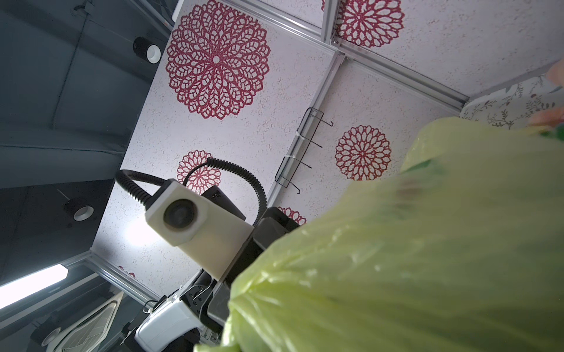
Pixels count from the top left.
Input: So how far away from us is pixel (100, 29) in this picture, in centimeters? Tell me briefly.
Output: Estimated at 180 cm.
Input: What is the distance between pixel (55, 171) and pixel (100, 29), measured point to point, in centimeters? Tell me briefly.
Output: My estimate is 128 cm.
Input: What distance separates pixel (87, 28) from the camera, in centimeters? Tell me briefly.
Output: Its depth is about 172 cm.
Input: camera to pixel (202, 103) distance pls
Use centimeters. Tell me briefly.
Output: Close to 70 cm.
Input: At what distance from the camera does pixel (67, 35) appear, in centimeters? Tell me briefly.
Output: It's roughly 162 cm from the lens.
